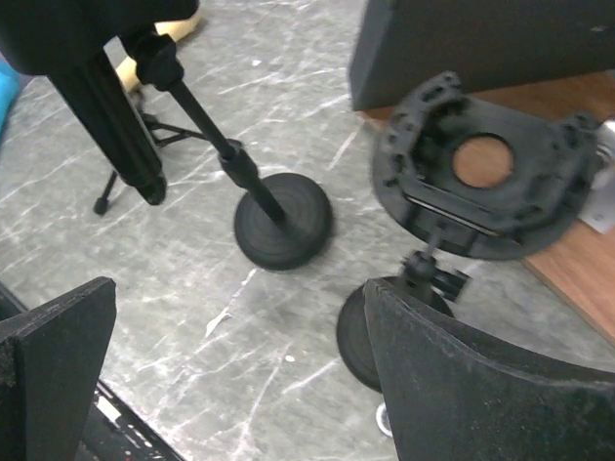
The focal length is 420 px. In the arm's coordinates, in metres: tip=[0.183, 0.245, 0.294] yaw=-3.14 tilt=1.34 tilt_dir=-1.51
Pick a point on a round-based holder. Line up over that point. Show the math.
Round-based holder: pixel (284, 244)
Going straight down, the gripper lands at: (319, 383)
Offset right in the image ≈ -0.026 m
Offset up in the image ≈ 0.133 m
Image right, in the arm's axes = (cos(yaw), sin(yaw)) = (cos(-3.14), sin(-3.14)) = (-1.000, -0.002)
Image up, in the arm's axes = (-sin(yaw), cos(yaw)) = (0.002, -1.000)
Move = offset right · image right + offset up · image up = -0.026 · (-1.000, -0.002) + 0.133 · (0.002, -1.000) = (0.026, -0.133) m
Goal = tip + move = (0.183, 0.245) + (0.026, -0.133) = (0.209, 0.112) m
Distance to move = √(0.026² + (-0.133)²) = 0.136 m
Lined up before moving (within 0.02 m)? 0.136 ≥ 0.02, so no
